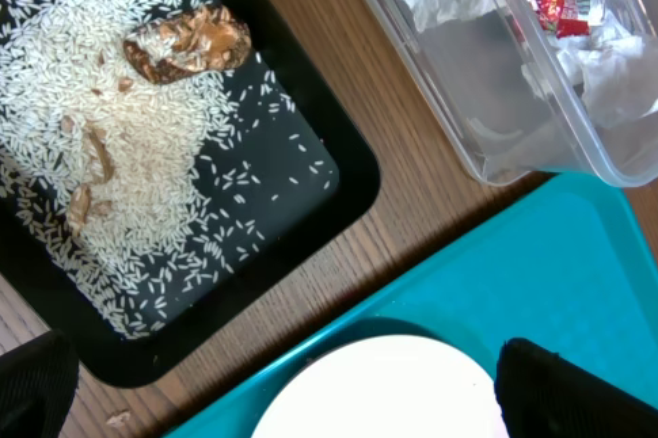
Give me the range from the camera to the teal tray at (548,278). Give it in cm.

31.7 cm

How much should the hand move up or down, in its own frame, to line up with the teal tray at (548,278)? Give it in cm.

Down: 11.9 cm

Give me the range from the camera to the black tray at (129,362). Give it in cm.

24.0 cm

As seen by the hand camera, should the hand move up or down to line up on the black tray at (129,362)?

Down

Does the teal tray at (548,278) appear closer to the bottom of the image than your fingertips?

No

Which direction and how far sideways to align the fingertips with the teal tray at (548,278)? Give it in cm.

Right: 18.8 cm

